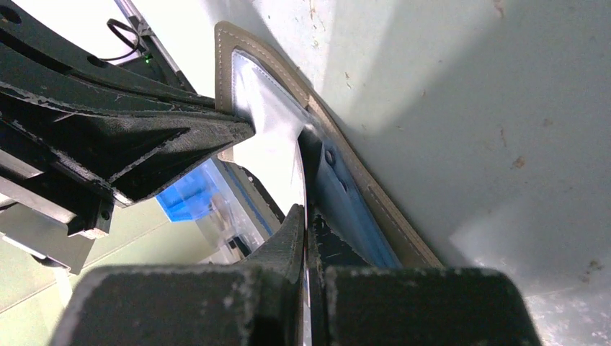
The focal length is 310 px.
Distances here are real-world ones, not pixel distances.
Going straight from the point at 563,208 to the point at 32,110 covers 18.4 centimetres.
Going straight from the point at 8,119 to the point at 386,214 covers 15.1 centimetres.
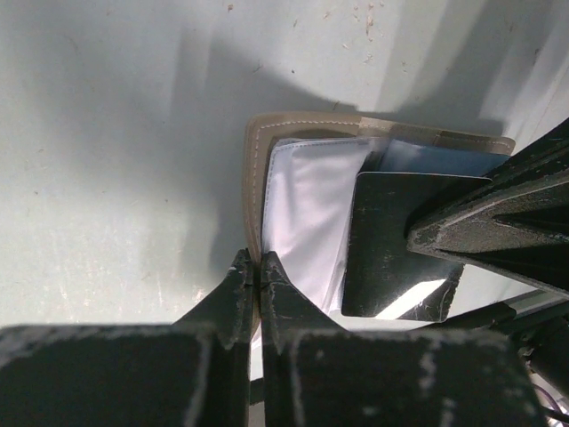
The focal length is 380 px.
Going straight from the point at 252,26 to the point at 506,176 covers 11.1 centimetres.
Going straight from the point at 516,61 to the point at 60,25 covers 18.4 centimetres.
